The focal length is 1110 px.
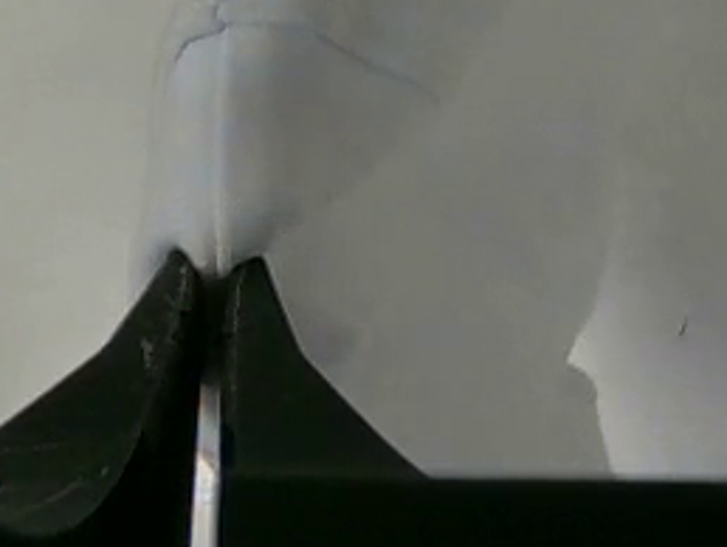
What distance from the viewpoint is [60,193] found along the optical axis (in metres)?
0.594

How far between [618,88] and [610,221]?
0.063 meters

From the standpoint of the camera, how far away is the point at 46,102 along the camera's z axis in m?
0.602

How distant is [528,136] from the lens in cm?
53.0

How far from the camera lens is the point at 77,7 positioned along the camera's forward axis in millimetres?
603

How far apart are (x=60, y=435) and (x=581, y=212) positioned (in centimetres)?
45.3

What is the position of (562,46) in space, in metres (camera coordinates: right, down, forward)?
(0.095, -0.109, 0.533)

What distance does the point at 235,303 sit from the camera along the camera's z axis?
12.6 cm

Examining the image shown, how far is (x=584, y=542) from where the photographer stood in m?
0.035

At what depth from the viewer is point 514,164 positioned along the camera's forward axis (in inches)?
20.81

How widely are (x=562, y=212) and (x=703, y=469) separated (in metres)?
0.125

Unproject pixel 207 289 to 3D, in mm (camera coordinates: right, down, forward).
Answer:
(-19, 2, 135)

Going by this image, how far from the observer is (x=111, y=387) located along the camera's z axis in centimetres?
9.8

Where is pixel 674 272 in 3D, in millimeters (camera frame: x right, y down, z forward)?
(137, -2, 507)

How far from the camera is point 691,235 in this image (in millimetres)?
506

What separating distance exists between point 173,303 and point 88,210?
0.481 metres
